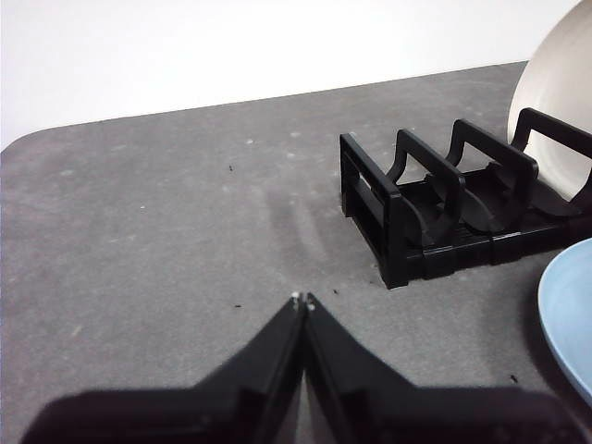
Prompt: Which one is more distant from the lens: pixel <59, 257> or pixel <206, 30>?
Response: pixel <206, 30>

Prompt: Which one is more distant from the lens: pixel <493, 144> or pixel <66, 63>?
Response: pixel <66, 63>

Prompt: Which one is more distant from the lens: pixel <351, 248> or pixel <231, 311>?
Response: pixel <351, 248>

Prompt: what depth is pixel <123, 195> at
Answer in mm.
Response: 481

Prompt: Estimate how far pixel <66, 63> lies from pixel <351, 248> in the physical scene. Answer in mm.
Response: 613

